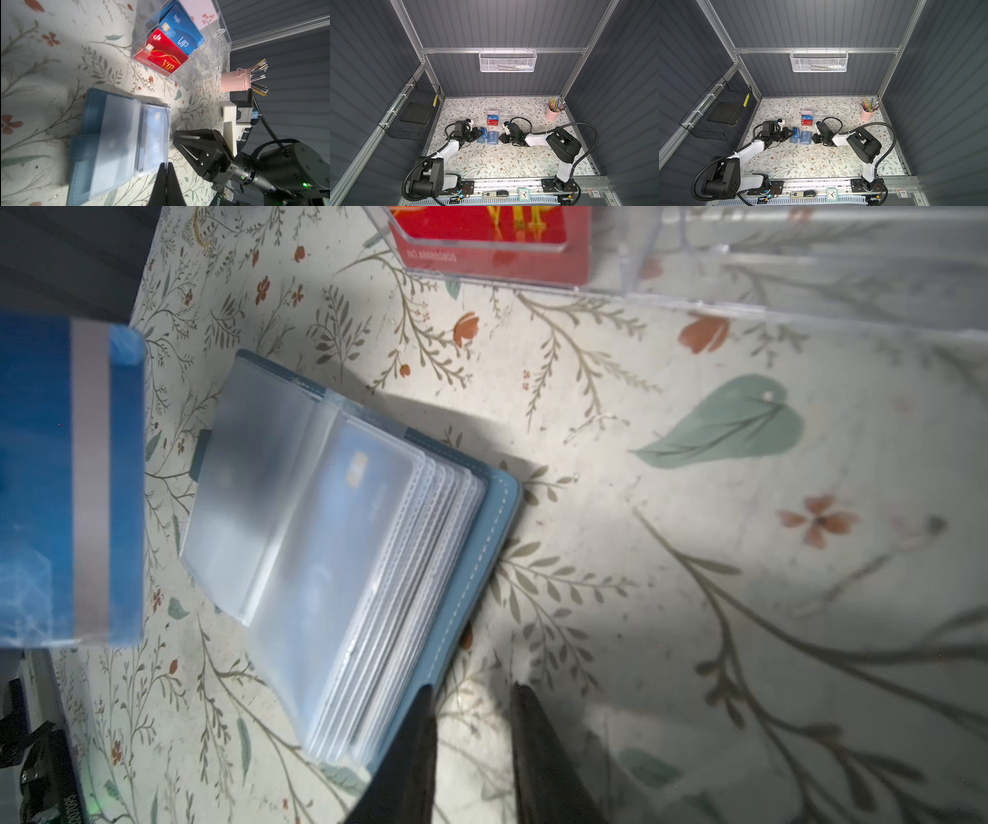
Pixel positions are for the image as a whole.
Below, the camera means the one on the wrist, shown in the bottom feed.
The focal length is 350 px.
The separation between the fingertips and the bright blue credit card @ [70, 480] measures 12.1 centimeters.
The separation between the fingertips and the gold chip @ [358, 468] measures 7.6 centimeters.
